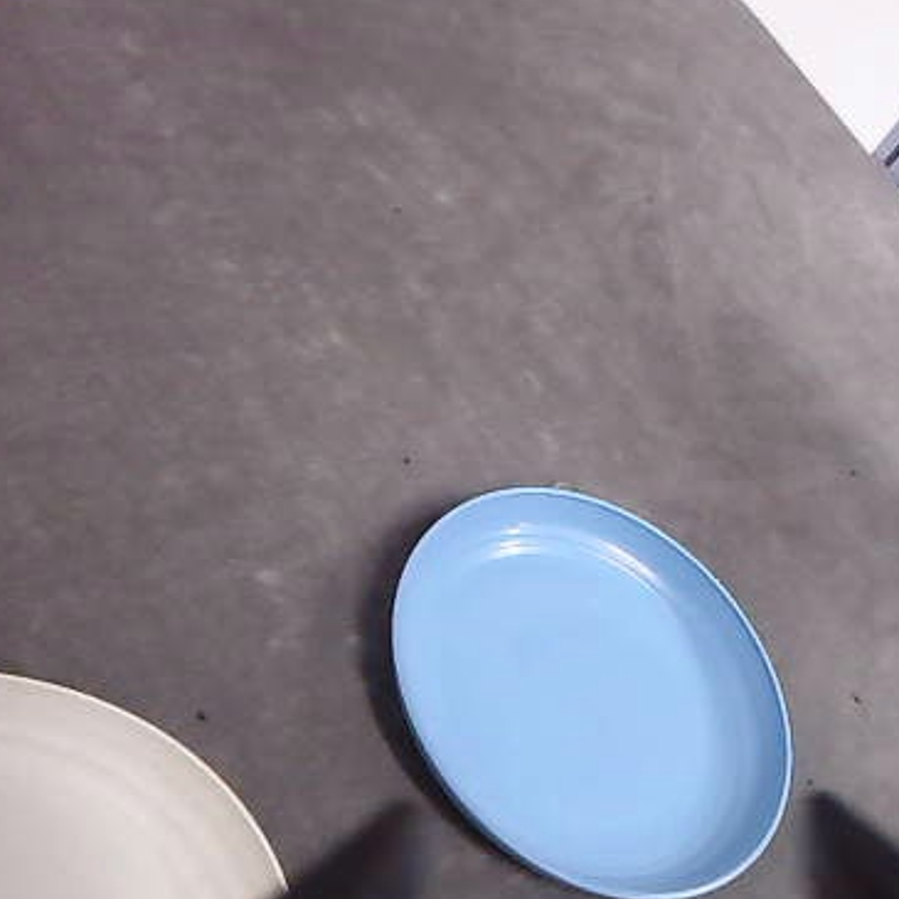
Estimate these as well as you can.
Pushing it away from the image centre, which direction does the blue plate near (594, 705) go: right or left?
Right.
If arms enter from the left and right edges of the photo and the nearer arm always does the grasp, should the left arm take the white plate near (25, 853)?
Yes.
